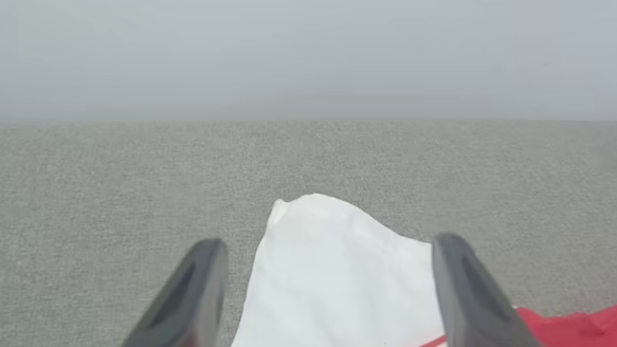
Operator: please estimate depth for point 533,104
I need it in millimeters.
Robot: about 678 millimetres
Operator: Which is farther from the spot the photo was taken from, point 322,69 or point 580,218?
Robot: point 322,69
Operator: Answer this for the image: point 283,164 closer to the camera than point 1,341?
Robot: no
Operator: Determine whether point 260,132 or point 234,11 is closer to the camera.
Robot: point 260,132
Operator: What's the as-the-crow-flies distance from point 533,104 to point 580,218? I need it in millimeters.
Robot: about 357 millimetres
